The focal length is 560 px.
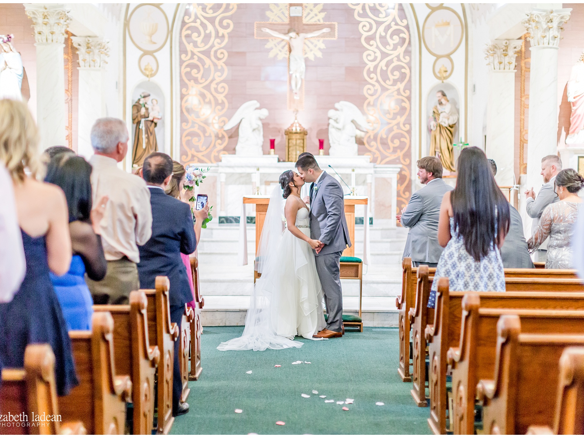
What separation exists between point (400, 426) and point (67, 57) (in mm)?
9433

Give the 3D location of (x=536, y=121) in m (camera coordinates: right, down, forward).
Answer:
(3.59, -1.43, 8.19)

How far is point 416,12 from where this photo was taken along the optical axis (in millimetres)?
11295

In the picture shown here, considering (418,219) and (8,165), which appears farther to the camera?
(418,219)

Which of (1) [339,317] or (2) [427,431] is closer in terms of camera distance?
(2) [427,431]

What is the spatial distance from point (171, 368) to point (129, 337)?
2.41 ft

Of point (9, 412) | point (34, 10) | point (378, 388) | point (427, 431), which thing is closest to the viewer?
point (9, 412)

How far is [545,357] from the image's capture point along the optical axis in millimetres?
1945

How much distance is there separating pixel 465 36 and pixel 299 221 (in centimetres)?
786

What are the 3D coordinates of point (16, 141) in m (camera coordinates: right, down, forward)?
(-0.80, -0.22, 1.64)

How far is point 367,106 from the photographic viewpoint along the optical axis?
11.5m

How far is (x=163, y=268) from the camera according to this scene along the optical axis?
10.3 feet

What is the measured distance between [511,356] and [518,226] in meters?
2.51

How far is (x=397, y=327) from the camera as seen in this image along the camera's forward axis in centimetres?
580

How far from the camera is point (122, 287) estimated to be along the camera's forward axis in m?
2.77

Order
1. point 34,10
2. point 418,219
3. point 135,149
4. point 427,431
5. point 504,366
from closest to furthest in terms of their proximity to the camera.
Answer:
1. point 504,366
2. point 427,431
3. point 418,219
4. point 34,10
5. point 135,149

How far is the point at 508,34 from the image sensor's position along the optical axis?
31.4ft

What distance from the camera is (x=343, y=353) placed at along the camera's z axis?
4.66m

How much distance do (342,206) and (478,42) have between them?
24.2 feet

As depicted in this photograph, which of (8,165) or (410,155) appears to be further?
(410,155)

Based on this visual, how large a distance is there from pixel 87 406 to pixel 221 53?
33.7ft

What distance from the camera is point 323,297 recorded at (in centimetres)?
572

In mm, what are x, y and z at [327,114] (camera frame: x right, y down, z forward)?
(720, -2135, 11484)
